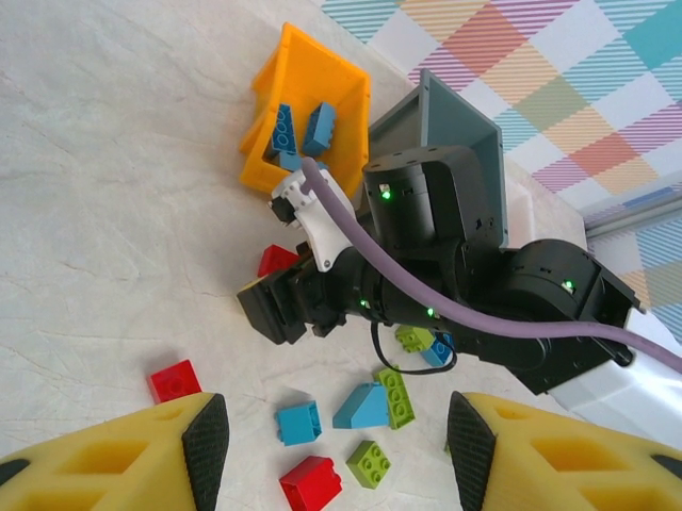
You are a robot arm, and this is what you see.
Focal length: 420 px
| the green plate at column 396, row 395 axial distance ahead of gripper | 284 mm |
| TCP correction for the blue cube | Left by 32 mm, down by 226 mm |
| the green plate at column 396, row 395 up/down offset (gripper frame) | Down by 272 mm |
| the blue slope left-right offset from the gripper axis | Right by 27 mm |
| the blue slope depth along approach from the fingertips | 236 mm |
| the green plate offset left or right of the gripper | Right by 69 mm |
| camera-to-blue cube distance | 374 mm |
